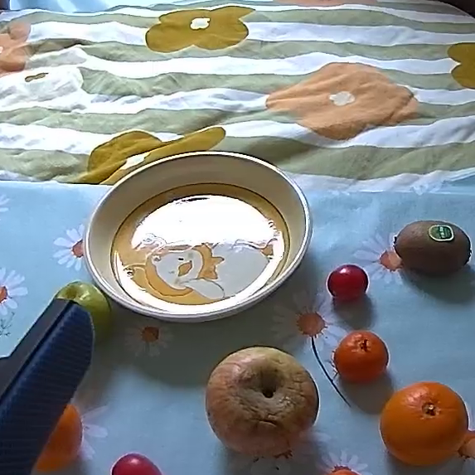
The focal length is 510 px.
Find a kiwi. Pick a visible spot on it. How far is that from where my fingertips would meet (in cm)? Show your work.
Where the fingertips would meet: at (308, 302), depth ~ 12.9 cm
Kiwi: at (432, 247), depth ~ 41.3 cm
Forward = object depth - fingertip depth = 41.3 - 12.9 = 28.4 cm
Right of the fingertips ~ 10.6 cm
Down from the fingertips ~ 3.5 cm
Distance = sqrt(forward**2 + right**2 + down**2) = sqrt(28.4**2 + 10.6**2 + 3.5**2) = 30.5 cm
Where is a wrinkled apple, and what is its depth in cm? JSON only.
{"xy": [262, 400], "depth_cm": 28.0}
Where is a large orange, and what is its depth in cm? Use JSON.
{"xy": [424, 423], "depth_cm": 28.0}
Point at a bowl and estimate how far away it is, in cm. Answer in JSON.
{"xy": [197, 235], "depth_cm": 45.9}
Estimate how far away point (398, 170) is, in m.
0.833
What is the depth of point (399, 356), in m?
0.366
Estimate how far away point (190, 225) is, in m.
0.469
